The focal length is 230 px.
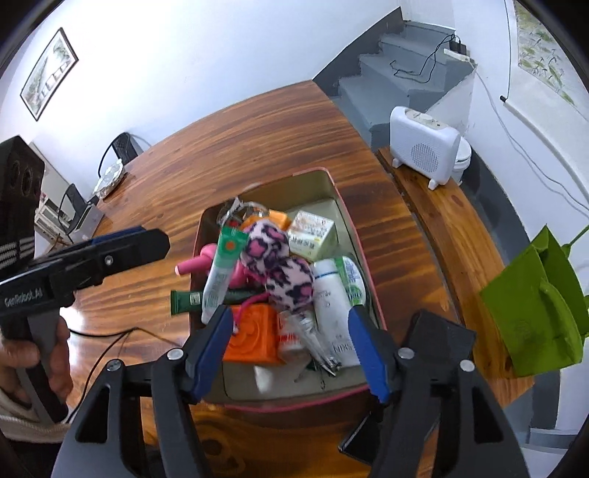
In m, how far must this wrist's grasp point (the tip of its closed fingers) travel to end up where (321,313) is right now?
0.072

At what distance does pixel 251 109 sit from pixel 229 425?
2.491 ft

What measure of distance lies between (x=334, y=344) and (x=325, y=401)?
54mm

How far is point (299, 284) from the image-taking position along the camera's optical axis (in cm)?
18.2

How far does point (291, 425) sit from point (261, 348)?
9.7cm

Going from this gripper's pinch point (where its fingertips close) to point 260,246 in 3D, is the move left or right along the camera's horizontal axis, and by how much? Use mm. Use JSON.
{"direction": "left", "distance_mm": 25}

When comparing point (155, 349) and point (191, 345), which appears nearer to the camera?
point (191, 345)

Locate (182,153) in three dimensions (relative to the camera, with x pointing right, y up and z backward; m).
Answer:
(-0.319, 0.290, -0.574)

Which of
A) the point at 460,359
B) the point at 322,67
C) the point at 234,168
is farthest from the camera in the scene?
the point at 322,67

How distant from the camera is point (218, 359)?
0.090 m

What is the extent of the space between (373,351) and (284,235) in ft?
0.425

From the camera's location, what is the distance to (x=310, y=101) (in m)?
0.519

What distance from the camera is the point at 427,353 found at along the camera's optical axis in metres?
0.169

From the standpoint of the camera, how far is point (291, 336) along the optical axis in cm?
19.1

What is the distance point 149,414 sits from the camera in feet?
0.699

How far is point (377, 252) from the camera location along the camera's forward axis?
0.252 m

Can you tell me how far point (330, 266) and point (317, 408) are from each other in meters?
0.143

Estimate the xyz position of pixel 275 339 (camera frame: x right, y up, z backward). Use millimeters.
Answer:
(-13, -79, -191)

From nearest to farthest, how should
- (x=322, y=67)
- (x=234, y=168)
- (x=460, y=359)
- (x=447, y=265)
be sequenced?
(x=460, y=359)
(x=234, y=168)
(x=447, y=265)
(x=322, y=67)

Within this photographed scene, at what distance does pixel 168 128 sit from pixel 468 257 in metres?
2.439

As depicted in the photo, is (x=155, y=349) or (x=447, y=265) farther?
(x=447, y=265)

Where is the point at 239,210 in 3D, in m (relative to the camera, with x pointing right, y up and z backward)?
(-0.055, 0.044, -0.239)

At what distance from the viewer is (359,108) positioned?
3.677 ft

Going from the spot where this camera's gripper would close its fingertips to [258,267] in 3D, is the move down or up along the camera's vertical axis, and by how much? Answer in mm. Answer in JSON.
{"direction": "up", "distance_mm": 23}

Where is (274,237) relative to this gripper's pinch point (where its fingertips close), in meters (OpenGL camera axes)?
(-0.013, 0.048, -0.056)

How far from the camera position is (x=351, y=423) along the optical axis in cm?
16.6

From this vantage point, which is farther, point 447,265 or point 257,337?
point 447,265
